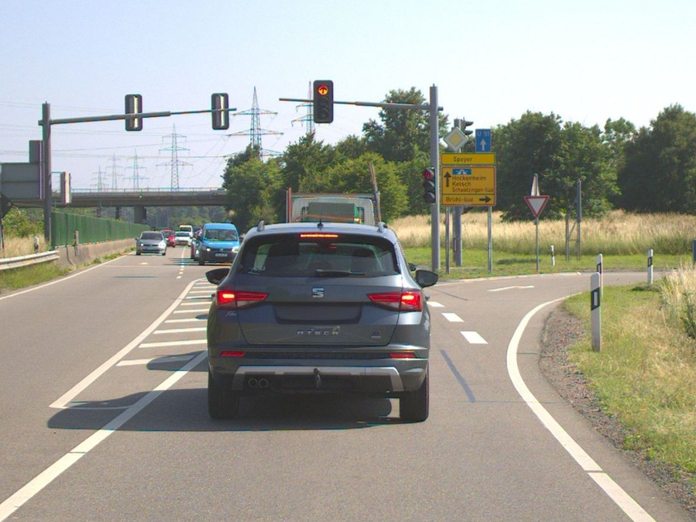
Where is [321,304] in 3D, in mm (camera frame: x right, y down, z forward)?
(-204, 331, 15872)

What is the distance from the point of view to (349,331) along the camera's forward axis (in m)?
15.9

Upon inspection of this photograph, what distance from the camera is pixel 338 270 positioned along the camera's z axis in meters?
15.9

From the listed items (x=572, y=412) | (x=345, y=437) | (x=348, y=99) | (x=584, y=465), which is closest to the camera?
(x=584, y=465)

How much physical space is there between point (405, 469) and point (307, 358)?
8.52 feet

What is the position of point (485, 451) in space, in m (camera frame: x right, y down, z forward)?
(0.97, 1.33, 14.49)

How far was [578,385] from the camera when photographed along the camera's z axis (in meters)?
21.6

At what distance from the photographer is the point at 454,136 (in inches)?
2671

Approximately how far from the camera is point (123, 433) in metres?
15.5

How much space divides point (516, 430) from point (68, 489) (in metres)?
4.95

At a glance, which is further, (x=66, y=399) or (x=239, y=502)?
(x=66, y=399)

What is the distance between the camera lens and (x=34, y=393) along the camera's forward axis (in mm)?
19117

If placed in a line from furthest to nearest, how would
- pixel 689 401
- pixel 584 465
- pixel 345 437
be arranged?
pixel 689 401, pixel 345 437, pixel 584 465

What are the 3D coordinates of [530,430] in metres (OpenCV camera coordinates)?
(1.42, 1.32, 16.11)

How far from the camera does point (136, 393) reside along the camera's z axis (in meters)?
19.2

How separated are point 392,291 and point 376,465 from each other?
8.81 ft

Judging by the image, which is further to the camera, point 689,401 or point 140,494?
point 689,401

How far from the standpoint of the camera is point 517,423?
16.7 metres

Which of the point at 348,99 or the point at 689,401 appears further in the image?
the point at 348,99

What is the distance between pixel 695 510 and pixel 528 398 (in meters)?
7.63

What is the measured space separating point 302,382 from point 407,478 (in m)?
3.26

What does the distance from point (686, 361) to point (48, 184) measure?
1905 inches

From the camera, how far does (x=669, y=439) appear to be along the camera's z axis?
50.4 feet
